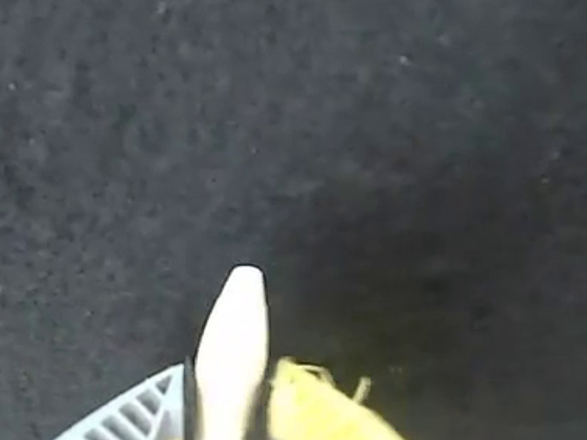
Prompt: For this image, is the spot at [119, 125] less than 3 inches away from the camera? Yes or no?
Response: No.

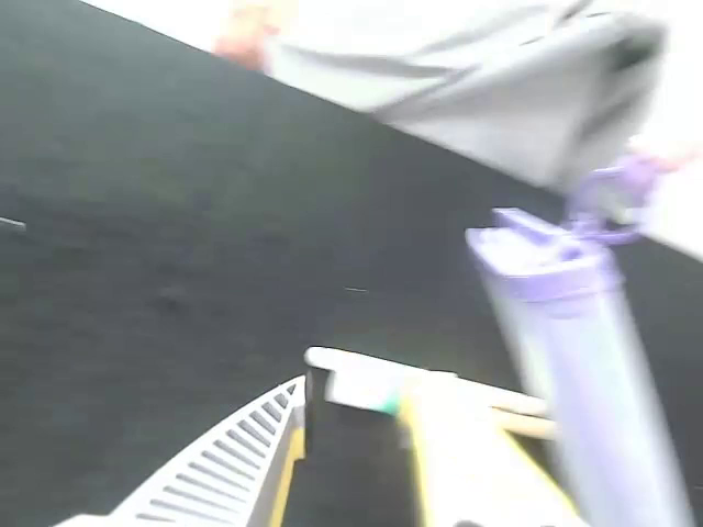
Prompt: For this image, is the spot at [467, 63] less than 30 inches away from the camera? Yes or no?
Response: Yes.

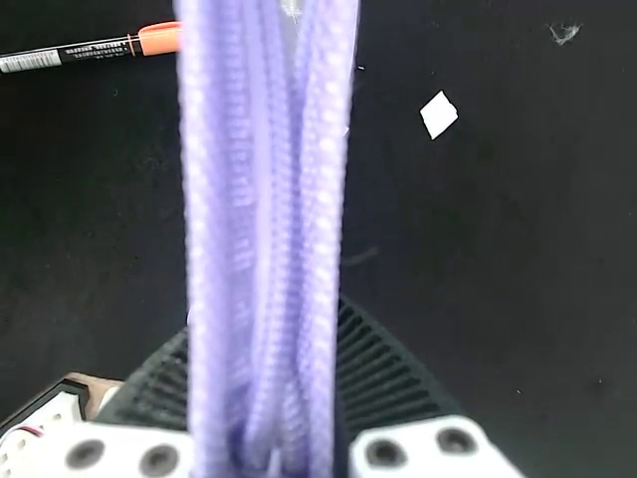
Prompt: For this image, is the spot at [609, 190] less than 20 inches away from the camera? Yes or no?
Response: Yes.

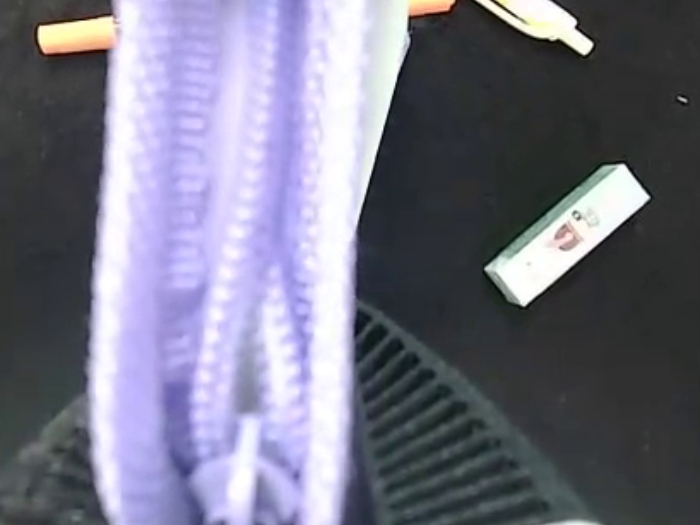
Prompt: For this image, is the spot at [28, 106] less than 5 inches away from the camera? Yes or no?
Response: No.

